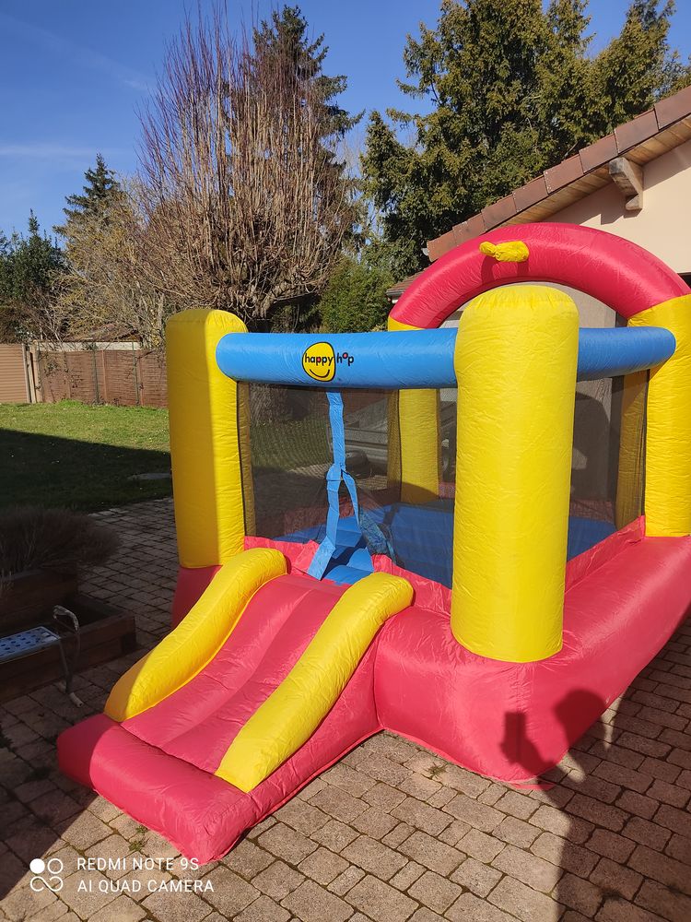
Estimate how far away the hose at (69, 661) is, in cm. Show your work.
Edges: (63, 605), (79, 708)
Actual size ≈ 47.3 cm
Size in the image = √((79 - 63)² + (708 - 605)²) = 104 px
Focal length ≈ 690 px
Depth = focal length · actual size / size in the image = 690 · 47.3 / 104 = 313.8 cm
